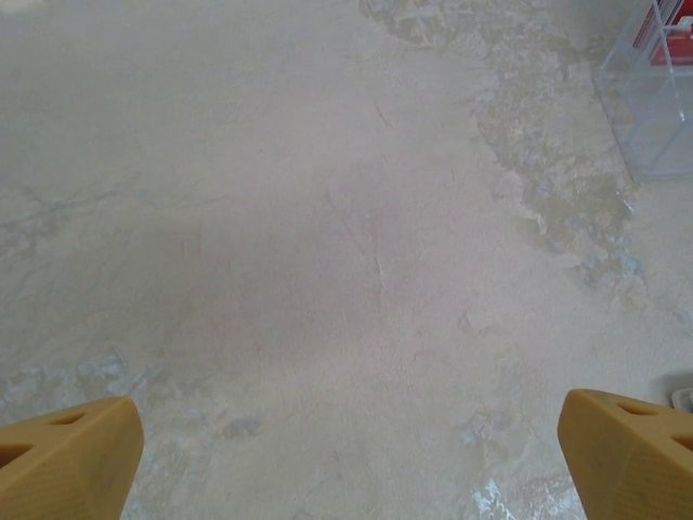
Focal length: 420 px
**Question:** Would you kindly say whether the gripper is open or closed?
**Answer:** The gripper is open, with its two fingers well apart.

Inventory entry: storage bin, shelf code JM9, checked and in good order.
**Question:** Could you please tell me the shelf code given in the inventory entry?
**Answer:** The shelf code is JM9.

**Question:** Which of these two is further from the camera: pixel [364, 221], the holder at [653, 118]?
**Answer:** The holder at [653, 118].

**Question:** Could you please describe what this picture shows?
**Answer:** Two yellow-orange gripper fingers are spread over a mostly bare, mottled beige-grey surface, with part of a clear container holding something red at the top right and a small part of another object at the right edge.

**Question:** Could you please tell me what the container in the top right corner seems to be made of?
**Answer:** It seems to be made of clear plastic.

